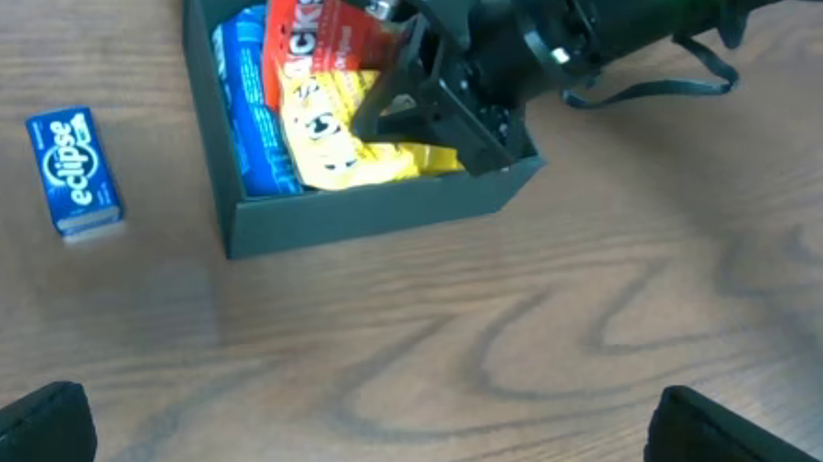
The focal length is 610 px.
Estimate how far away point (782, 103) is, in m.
0.617
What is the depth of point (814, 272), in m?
0.514
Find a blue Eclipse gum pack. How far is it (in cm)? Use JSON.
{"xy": [72, 163], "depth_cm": 37.3}
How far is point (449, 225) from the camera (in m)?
0.447
